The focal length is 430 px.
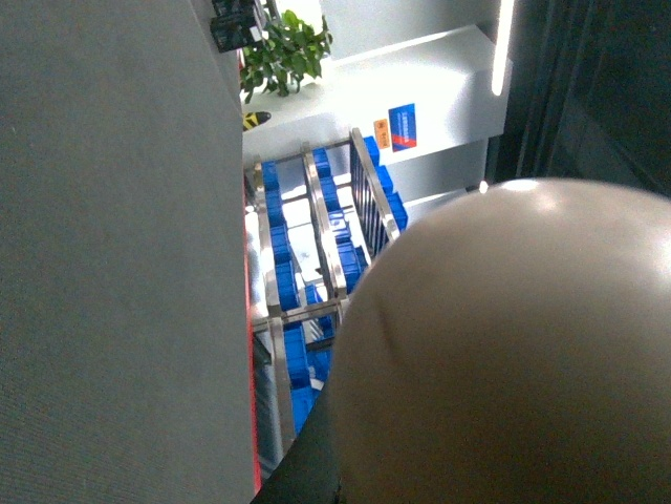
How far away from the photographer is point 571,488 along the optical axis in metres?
0.060

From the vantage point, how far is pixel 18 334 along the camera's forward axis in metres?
0.269

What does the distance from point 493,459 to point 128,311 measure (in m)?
0.413

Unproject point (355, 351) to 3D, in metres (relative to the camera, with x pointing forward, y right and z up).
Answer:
(0.083, 0.002, -0.018)

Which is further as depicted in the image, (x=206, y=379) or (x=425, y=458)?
(x=206, y=379)

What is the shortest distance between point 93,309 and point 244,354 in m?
0.400

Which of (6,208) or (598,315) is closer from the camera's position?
(598,315)

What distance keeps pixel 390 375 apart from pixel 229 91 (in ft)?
4.147

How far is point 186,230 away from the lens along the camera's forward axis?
0.615 meters

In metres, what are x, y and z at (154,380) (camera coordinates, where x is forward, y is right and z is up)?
(0.418, -0.191, -0.119)

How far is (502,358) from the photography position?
0.215 ft

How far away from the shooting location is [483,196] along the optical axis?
0.284 feet

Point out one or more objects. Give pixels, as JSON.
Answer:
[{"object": "shelf", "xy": [316, 273]}]

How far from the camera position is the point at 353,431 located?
0.263 feet

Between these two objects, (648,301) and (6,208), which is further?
(6,208)

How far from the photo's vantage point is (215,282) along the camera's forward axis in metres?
0.681

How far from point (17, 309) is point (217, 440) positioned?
32.4cm

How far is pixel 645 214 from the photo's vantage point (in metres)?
0.074
